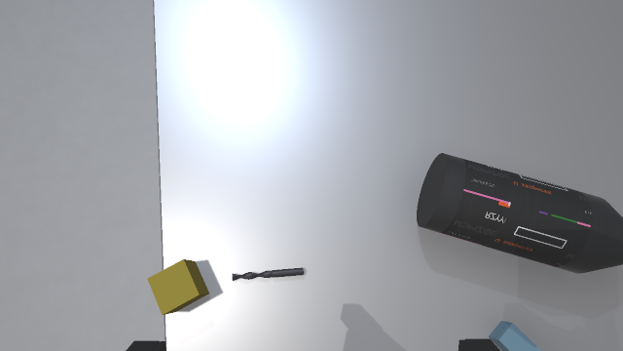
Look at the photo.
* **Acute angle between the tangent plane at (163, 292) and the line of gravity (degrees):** 90
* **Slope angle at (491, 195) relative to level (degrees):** 4
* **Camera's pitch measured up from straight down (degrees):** 17
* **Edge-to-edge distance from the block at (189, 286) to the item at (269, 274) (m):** 0.022
